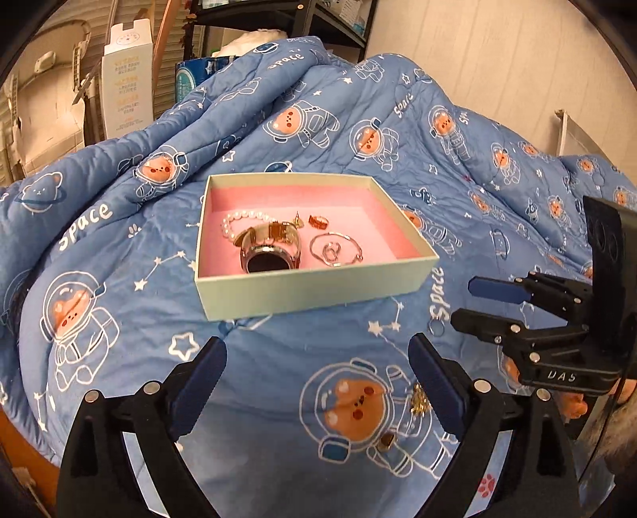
Tell me the distance from the viewpoint to point (239, 79). Answer in cm. Tell me briefly. Point (239, 79) lies at roughly 32.9 cm from the camera.
the depth at point (358, 158)? Answer in cm. Tell me briefly. From where the picture was taken, point (358, 158) is about 37.7 cm away.
Do you think point (470, 169) or point (281, 122) is closer to the camera? Tell me briefly. Of point (470, 169) and point (281, 122), the lower depth value goes to point (281, 122).
Work out how far point (450, 270) is from point (358, 158). Answer in cm. Tell me briefly. The actual distance between point (450, 270) and point (358, 158) is close to 23.6 cm.
